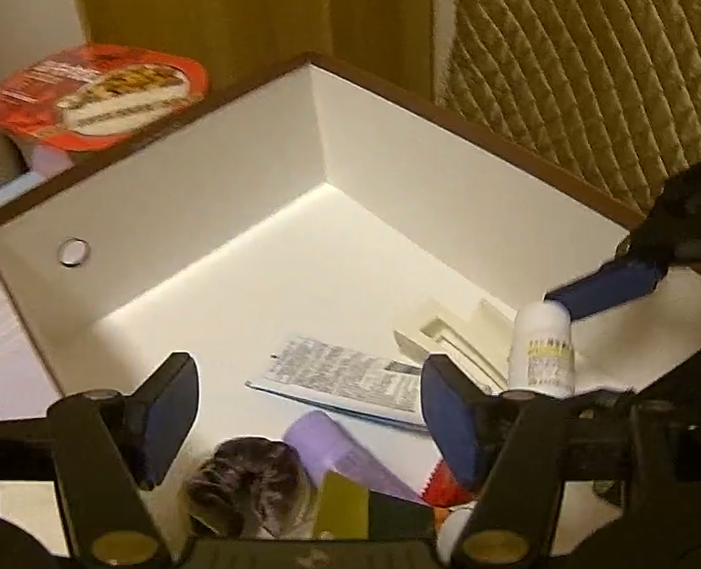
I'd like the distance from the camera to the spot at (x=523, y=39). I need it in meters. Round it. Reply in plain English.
The z-distance from the camera to the spot at (x=523, y=39) is 0.67m.
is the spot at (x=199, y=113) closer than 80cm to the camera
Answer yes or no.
Yes
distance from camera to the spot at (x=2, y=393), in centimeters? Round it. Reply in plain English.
In this image, the depth of the spot at (x=2, y=393) is roughly 35cm.
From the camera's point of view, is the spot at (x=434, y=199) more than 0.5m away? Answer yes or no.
No
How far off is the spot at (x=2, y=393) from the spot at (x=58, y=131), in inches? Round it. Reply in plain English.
In the real scene, the spot at (x=58, y=131) and the spot at (x=2, y=393) are separated by 7in, point to point.
